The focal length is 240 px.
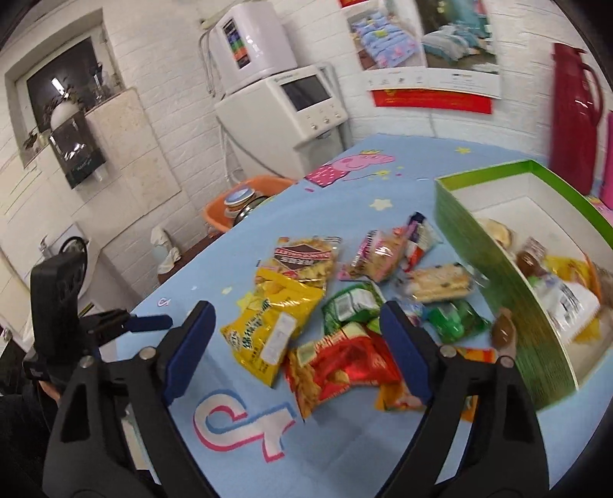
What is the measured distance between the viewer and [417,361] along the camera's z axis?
6.8cm

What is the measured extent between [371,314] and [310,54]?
819 mm

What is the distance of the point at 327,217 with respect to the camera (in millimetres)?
385

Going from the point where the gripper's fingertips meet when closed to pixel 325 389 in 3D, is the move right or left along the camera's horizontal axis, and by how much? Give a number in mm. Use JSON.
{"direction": "right", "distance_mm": 22}

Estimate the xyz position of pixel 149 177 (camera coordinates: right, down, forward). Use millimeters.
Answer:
(-592, -255, 799)

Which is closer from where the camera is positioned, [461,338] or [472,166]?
[461,338]

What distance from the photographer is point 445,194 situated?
0.229 m

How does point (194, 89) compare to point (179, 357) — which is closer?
point (179, 357)

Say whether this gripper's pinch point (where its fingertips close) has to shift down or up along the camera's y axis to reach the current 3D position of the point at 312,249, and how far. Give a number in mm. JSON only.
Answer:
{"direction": "up", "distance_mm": 25}

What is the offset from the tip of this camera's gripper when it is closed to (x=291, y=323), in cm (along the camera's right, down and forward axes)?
(-0.5, 3.9, 7.8)

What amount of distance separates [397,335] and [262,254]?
0.956ft

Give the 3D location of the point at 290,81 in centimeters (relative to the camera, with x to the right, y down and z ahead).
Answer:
(-1.6, -45.8, 56.8)

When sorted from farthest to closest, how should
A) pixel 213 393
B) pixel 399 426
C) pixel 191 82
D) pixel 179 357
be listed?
pixel 191 82
pixel 213 393
pixel 399 426
pixel 179 357

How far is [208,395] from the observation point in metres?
0.199

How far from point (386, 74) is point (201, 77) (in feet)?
2.544

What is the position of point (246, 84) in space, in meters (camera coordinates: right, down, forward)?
(-0.159, -0.504, 0.627)

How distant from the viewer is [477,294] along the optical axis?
185 mm

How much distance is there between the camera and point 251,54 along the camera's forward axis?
0.526m

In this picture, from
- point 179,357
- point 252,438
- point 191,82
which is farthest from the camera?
point 191,82

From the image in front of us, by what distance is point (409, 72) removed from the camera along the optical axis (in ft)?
1.428

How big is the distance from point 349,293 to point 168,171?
924mm

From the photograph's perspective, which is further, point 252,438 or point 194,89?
point 194,89

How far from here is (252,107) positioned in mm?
649

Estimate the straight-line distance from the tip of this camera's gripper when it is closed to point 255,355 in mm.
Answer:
106

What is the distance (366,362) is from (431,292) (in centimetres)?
8.6

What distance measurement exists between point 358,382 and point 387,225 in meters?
0.227

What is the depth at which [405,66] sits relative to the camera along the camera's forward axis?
431mm
